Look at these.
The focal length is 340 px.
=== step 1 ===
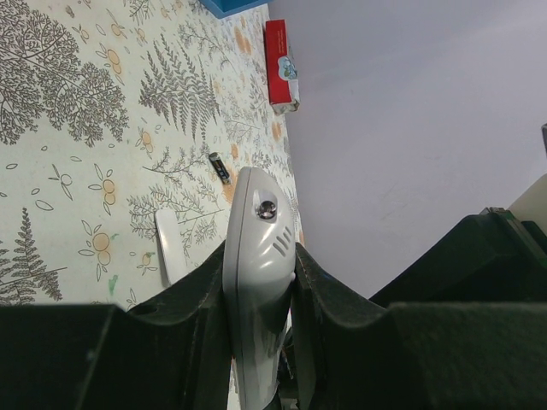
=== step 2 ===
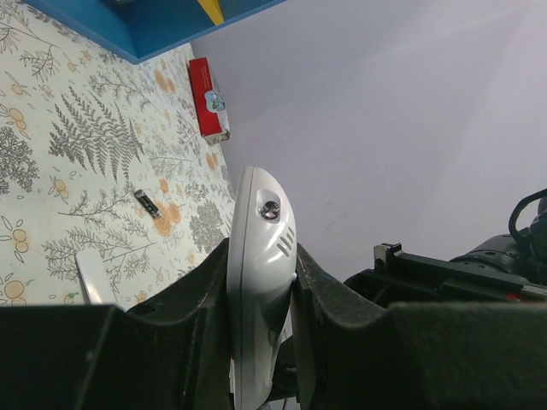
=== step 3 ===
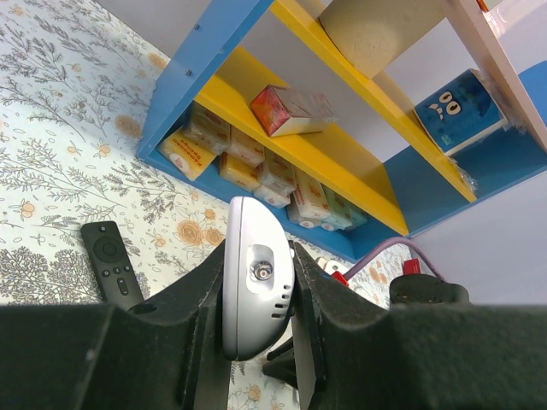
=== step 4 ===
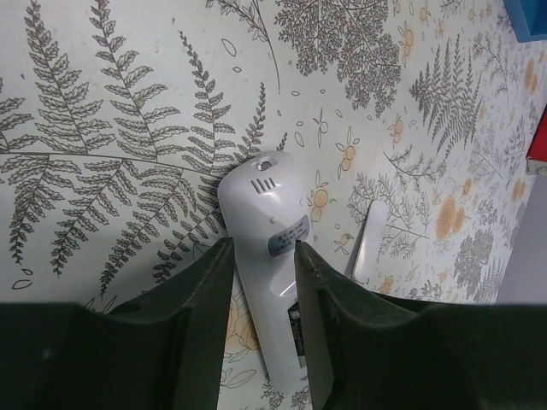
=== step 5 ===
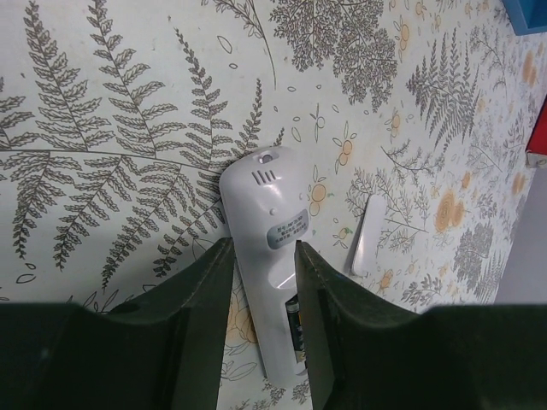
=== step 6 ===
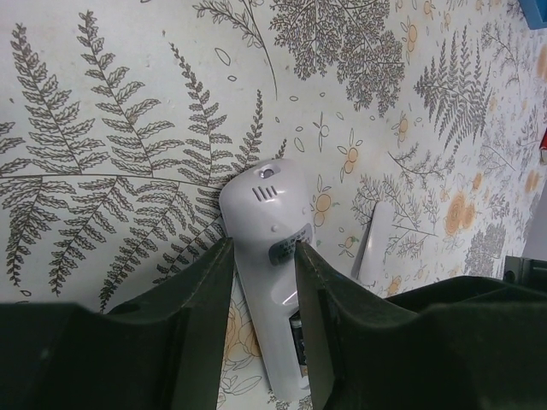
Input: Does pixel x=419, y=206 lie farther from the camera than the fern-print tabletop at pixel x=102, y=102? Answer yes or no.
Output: Yes.
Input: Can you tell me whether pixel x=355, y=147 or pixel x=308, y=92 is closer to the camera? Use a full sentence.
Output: In the comparison between pixel x=355, y=147 and pixel x=308, y=92, the closer to the camera is pixel x=308, y=92.
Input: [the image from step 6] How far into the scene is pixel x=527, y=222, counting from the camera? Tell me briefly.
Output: The camera sees pixel x=527, y=222 at a depth of 22.3 inches.
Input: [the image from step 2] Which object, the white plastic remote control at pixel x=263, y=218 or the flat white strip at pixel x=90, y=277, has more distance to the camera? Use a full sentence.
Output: Of the white plastic remote control at pixel x=263, y=218 and the flat white strip at pixel x=90, y=277, the one sitting further away is the flat white strip.
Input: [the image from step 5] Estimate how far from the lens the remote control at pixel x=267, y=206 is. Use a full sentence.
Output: The remote control at pixel x=267, y=206 has a depth from the camera of 5.8 inches.
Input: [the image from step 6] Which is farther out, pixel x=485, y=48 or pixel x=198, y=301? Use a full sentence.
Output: Between pixel x=485, y=48 and pixel x=198, y=301, the object deeper in the scene is pixel x=485, y=48.
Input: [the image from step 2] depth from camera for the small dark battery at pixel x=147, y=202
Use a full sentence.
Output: The depth of the small dark battery at pixel x=147, y=202 is 15.2 inches.
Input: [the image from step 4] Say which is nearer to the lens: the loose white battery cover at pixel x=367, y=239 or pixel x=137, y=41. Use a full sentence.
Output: Of the loose white battery cover at pixel x=367, y=239 and pixel x=137, y=41, the lower depth value goes to pixel x=137, y=41.
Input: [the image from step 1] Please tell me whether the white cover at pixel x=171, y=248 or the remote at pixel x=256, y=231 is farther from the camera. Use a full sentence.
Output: Comparing how far the white cover at pixel x=171, y=248 and the remote at pixel x=256, y=231 are from the camera, the farther is the white cover.
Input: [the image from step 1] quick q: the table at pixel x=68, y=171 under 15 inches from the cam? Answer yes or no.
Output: Yes.
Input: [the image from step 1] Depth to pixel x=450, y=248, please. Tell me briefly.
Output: The picture puts pixel x=450, y=248 at a depth of 5.5 inches.
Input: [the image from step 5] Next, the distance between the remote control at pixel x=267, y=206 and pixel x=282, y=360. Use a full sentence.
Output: The remote control at pixel x=267, y=206 and pixel x=282, y=360 are 3.7 inches apart.
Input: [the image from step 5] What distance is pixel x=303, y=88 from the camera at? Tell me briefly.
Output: The depth of pixel x=303, y=88 is 7.0 inches.
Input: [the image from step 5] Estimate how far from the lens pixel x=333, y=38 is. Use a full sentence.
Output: The estimated depth of pixel x=333, y=38 from the camera is 7.2 inches.
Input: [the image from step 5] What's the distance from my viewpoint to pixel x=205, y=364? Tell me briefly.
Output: Pixel x=205, y=364 appears at a camera distance of 3.2 inches.
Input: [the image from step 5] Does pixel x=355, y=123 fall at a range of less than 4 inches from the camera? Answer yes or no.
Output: No.
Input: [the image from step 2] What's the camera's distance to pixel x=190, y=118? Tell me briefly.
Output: From the lens, pixel x=190, y=118 is about 25.1 inches away.
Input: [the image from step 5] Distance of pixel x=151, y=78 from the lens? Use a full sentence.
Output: The estimated depth of pixel x=151, y=78 from the camera is 4.9 inches.
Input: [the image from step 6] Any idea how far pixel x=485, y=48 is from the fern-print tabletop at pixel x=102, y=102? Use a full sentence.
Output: Pixel x=485, y=48 and the fern-print tabletop at pixel x=102, y=102 are 13.2 inches apart.
